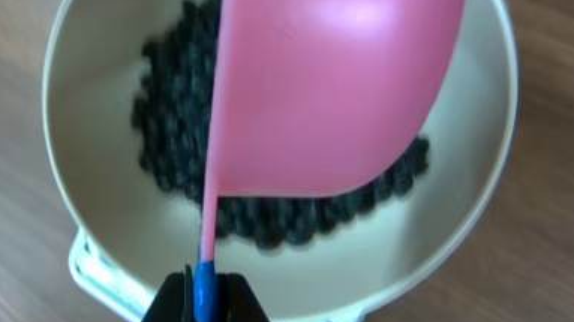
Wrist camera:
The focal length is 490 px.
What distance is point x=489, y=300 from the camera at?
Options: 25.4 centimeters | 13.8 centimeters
25.4 centimeters
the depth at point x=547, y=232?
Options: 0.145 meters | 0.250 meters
0.250 meters
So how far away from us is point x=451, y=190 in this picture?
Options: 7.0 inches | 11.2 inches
7.0 inches
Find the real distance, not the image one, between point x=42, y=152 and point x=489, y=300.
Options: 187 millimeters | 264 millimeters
264 millimeters
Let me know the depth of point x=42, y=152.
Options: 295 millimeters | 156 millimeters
295 millimeters
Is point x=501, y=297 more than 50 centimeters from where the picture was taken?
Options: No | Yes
No
